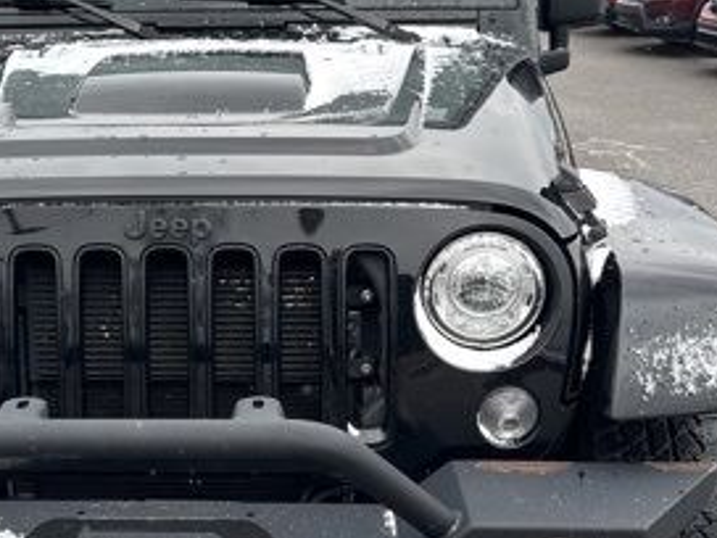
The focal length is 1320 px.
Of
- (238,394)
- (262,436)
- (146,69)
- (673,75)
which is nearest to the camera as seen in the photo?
(262,436)

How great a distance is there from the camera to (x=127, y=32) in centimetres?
319

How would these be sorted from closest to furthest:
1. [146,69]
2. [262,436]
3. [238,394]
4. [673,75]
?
[262,436] < [238,394] < [146,69] < [673,75]

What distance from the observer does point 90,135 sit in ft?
7.72

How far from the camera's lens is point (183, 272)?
221cm

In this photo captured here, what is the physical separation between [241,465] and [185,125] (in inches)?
29.6

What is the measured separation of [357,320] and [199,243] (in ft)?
0.98

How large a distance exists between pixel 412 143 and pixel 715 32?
1161cm

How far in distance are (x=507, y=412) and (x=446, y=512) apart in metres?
0.33

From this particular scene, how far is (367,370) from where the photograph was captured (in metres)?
2.25

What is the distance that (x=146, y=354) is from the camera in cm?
220

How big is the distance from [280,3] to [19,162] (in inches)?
47.1

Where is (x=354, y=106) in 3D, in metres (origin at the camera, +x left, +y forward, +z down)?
(0.01, 2.56, -0.31)

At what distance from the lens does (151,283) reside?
2.21 m

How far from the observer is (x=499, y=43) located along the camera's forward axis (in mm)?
3309

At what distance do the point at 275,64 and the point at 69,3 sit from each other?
2.31 feet

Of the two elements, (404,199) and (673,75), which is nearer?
(404,199)

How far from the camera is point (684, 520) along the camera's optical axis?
2118 millimetres

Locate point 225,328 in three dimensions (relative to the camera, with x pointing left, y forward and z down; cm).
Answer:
(23, 222, 10)

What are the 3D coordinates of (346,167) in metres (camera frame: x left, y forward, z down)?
(0.02, 2.22, -0.17)

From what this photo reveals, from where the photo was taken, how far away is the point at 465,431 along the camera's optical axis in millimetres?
2262

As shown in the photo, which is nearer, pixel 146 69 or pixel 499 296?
pixel 499 296

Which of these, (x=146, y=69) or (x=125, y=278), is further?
(x=146, y=69)
